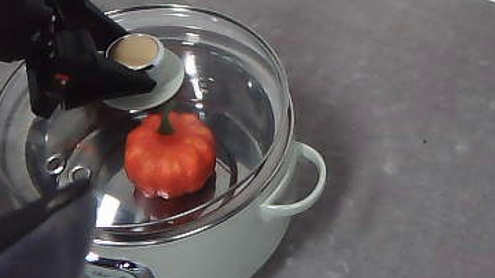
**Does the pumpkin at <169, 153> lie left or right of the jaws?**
Left.

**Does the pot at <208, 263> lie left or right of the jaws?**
Left.

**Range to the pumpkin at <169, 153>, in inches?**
Roughly 21.2in.

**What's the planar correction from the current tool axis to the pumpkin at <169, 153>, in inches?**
Left 4.9in, down 7.3in.

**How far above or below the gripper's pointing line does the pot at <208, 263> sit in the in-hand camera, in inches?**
Down 9.4in.

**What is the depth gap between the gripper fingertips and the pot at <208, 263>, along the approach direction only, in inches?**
Roughly 11.0in.

